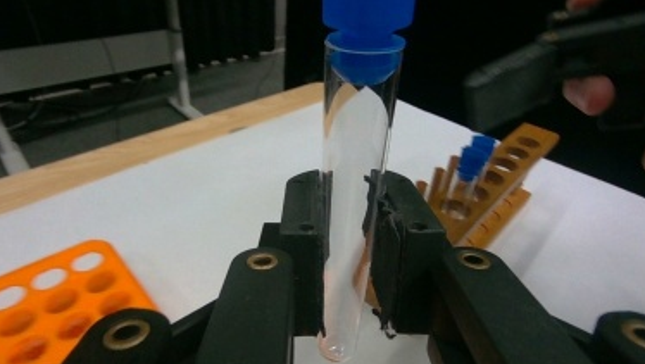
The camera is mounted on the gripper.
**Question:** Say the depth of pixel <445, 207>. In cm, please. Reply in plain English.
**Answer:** Pixel <445, 207> sits about 26.6 cm away.

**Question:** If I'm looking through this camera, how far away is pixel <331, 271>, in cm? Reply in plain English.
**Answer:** It's about 8.8 cm away.

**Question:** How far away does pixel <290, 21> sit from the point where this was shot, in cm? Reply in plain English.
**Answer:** It's roughly 151.4 cm from the lens.

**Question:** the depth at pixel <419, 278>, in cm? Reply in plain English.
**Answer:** 7.7 cm.

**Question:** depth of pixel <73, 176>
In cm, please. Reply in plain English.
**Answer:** About 41.5 cm.

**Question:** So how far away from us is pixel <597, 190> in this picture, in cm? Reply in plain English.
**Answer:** It's roughly 46.3 cm from the lens.

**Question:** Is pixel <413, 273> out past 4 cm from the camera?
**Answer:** Yes

